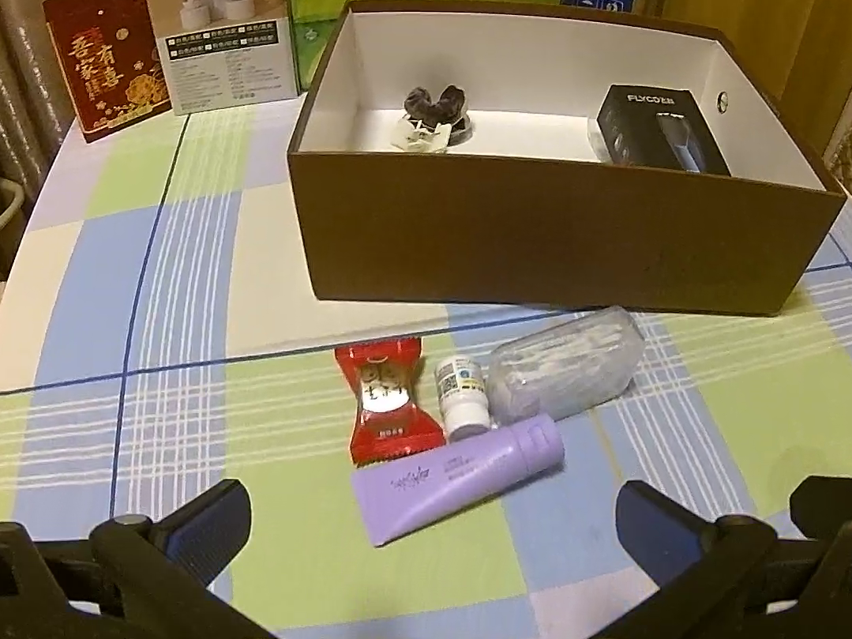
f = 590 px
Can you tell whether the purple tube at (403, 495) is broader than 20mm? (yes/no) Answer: yes
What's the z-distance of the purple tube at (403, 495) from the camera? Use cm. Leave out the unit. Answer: 30.0
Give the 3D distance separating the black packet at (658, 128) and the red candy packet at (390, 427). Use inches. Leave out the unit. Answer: 12.1
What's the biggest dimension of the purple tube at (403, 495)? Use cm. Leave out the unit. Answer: 11.2
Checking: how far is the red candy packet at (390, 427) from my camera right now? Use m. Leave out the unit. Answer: 0.323
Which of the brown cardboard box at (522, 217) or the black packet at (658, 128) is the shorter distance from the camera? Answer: brown cardboard box
